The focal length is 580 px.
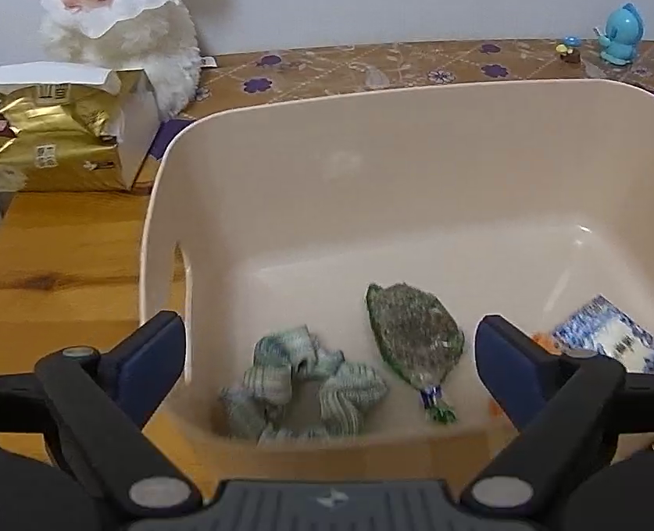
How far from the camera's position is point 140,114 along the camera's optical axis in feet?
1.511

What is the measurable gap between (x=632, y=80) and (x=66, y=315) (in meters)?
0.598

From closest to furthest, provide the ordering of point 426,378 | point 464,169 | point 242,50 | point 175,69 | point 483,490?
point 483,490
point 426,378
point 464,169
point 175,69
point 242,50

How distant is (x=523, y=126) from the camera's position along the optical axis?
337mm

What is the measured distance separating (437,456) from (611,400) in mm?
104

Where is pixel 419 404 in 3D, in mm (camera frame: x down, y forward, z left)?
(74, 302, -48)

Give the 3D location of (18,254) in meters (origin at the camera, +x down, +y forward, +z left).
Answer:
(-0.002, 0.397, 0.232)

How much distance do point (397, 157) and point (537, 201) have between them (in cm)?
11.0

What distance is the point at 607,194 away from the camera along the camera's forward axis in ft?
1.195

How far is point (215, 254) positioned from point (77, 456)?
0.897 feet

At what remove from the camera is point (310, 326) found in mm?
347

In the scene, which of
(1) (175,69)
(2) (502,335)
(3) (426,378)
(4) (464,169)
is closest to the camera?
(2) (502,335)

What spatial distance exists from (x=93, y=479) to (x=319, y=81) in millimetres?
536

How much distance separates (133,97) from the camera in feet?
1.461

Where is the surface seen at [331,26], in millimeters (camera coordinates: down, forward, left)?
(-261, 603, -5)

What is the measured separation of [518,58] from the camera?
59.0 cm

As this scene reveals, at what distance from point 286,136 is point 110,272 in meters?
0.163

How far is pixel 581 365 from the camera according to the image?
10.0 centimetres

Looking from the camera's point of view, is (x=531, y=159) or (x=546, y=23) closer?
(x=531, y=159)

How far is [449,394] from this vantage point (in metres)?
0.305

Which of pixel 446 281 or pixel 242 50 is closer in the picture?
pixel 446 281

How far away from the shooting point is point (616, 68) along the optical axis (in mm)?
574

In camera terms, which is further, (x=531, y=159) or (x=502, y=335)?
(x=531, y=159)
